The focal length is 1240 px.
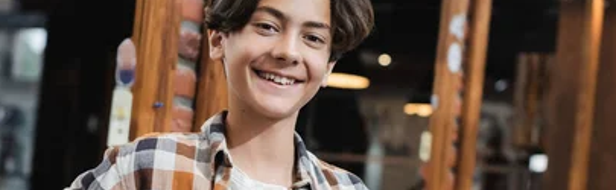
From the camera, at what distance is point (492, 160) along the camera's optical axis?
5.25 meters

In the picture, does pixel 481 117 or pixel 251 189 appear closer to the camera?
pixel 251 189

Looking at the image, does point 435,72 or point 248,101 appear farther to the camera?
point 435,72

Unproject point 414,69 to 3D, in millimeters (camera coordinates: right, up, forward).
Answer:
(389, 94, 4534)

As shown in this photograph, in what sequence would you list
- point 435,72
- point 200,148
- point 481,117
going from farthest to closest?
point 481,117 → point 435,72 → point 200,148

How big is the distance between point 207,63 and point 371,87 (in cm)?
204

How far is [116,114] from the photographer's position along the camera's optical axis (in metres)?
2.45

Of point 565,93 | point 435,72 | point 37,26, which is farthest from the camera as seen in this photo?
point 565,93

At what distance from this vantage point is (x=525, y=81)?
5.76 m

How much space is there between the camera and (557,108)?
5987mm

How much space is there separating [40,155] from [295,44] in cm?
78

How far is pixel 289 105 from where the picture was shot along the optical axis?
1.67 meters

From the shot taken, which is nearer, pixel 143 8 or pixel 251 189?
pixel 251 189

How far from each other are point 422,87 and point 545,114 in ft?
4.80

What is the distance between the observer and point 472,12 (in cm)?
423

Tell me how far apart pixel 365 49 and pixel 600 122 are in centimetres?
249

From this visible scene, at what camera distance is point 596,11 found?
6.05 meters

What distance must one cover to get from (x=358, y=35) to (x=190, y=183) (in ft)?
1.09

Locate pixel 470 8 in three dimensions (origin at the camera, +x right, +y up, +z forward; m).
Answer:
(0.56, 0.30, 4.23)

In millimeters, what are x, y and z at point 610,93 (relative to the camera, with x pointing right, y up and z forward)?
(1540, 7, 6277)

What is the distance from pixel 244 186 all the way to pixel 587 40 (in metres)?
4.56

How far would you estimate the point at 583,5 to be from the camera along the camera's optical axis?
5913 mm

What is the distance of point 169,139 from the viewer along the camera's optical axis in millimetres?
1624
